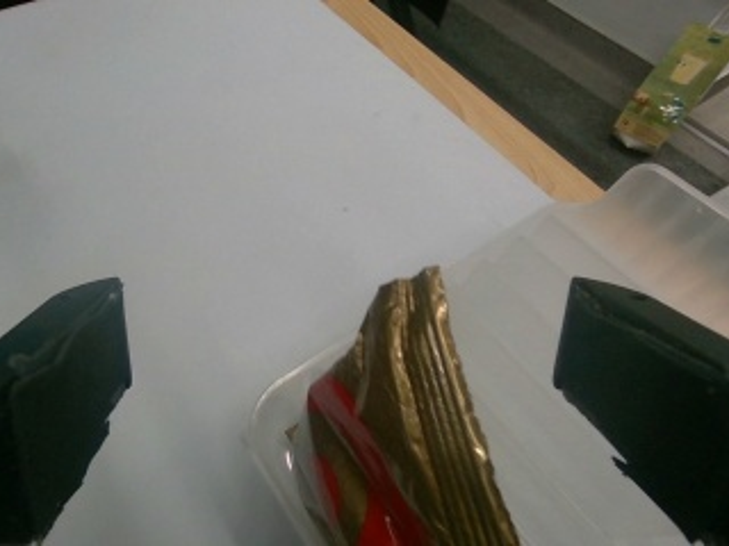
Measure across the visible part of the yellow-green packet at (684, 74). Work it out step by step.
Real size ≈ 11.9 cm
Edge pixels: (664, 58), (705, 91)
Apparent size = sqrt((705 - 664)^2 + (91 - 58)^2) = 53 px
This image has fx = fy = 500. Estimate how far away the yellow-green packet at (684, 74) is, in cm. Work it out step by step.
Distance = focal length * real size / apparent size = 500 * 11.9 / 53 = 112.3 cm
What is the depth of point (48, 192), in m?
0.338
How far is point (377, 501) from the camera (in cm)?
8.9
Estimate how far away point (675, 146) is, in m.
1.253
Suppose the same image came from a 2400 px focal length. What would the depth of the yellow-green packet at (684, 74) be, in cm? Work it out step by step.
Distance = focal length * real size / apparent size = 2400 * 11.9 / 53 = 538.9 cm
